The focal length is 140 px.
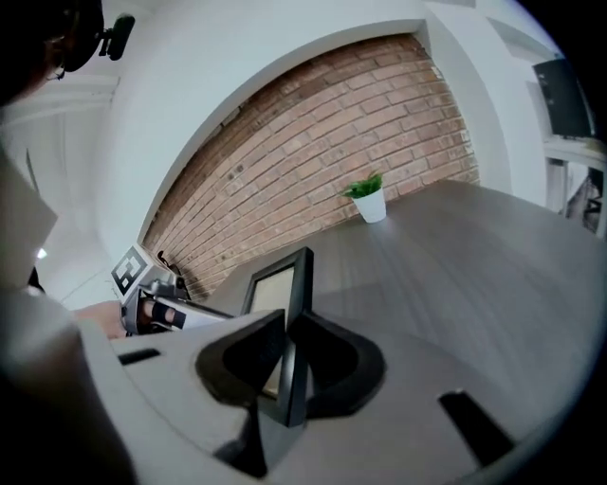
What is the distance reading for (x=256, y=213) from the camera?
71.3 centimetres

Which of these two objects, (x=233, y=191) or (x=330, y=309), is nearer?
(x=330, y=309)

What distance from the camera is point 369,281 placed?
0.861 ft

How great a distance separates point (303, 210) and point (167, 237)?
3.990ft

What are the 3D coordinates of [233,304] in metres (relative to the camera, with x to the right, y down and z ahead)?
(-0.223, 0.224, 0.468)

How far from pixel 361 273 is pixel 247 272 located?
1.858ft

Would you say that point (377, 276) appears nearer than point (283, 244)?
Yes

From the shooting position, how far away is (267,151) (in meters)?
0.566

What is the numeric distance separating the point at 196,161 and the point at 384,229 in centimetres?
96.1

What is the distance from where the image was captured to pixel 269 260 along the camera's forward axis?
2.194 ft

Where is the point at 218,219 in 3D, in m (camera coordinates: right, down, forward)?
(-0.460, -0.136, 0.788)

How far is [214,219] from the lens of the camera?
2.600ft

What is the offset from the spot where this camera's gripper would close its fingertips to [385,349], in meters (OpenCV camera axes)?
(0.124, 0.087, 0.037)

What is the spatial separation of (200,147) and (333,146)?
68.7 centimetres

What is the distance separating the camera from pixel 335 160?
1.726ft

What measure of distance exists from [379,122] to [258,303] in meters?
0.702

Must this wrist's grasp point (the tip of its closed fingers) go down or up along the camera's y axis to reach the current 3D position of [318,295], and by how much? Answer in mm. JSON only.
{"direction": "down", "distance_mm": 66}

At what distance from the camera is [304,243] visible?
63.2 cm

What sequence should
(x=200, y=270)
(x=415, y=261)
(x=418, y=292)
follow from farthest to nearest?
(x=200, y=270) > (x=415, y=261) > (x=418, y=292)

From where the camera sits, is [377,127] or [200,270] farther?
[200,270]

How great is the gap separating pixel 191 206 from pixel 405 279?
1095 millimetres

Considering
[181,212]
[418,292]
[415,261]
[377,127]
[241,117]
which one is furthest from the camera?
[181,212]

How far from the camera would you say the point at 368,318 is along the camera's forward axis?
19.7 cm

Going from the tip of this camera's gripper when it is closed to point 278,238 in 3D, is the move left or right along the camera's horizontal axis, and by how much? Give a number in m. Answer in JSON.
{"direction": "left", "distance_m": 0.086}

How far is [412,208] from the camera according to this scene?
39.0 centimetres

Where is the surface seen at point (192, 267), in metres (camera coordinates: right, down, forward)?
(-0.905, 0.222, 1.082)

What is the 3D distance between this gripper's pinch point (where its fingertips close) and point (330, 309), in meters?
0.182
